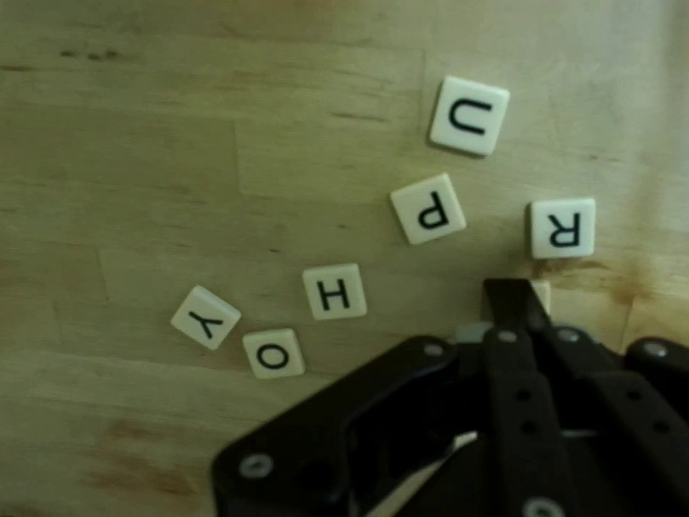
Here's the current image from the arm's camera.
[INFO] the tile at <470, 112>_width: 1.9 centimetres
